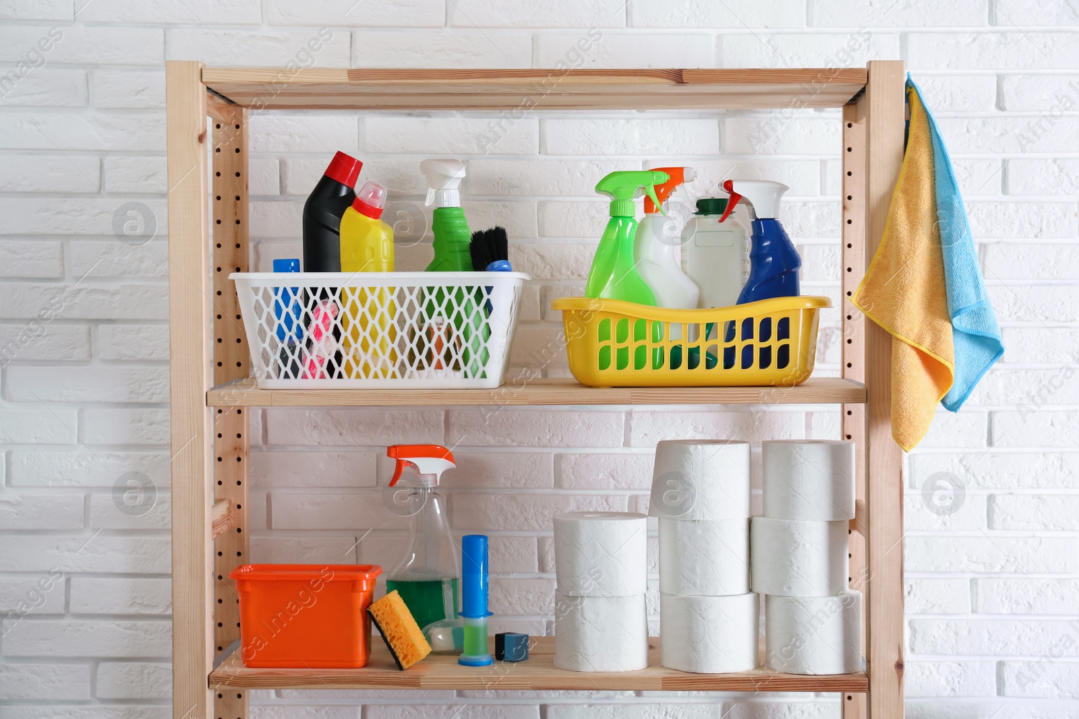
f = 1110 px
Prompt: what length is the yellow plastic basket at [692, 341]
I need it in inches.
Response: My estimate is 10.7 inches.

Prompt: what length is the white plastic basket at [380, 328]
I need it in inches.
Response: My estimate is 11.9 inches.

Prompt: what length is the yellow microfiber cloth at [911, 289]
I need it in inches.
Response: My estimate is 14.9 inches.

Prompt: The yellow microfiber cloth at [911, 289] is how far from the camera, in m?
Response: Roughly 1.171 metres.

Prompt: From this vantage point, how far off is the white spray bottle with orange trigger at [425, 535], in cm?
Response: 134.1 centimetres, roughly.

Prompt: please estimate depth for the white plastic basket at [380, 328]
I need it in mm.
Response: 1234 millimetres, roughly.

